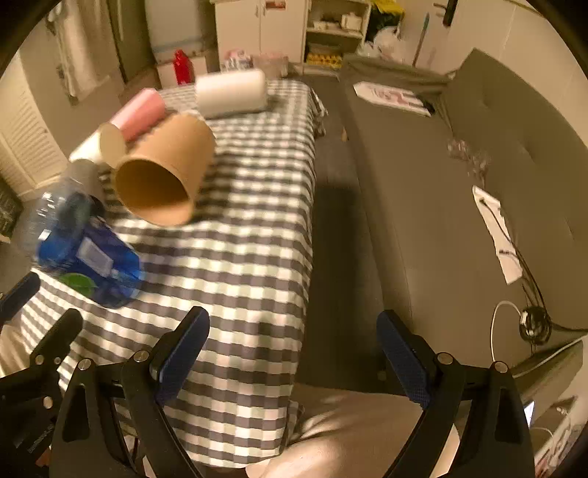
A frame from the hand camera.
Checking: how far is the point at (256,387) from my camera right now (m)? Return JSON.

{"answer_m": 0.140}

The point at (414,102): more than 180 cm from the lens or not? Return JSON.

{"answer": false}

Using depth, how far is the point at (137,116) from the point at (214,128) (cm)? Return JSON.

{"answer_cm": 14.0}

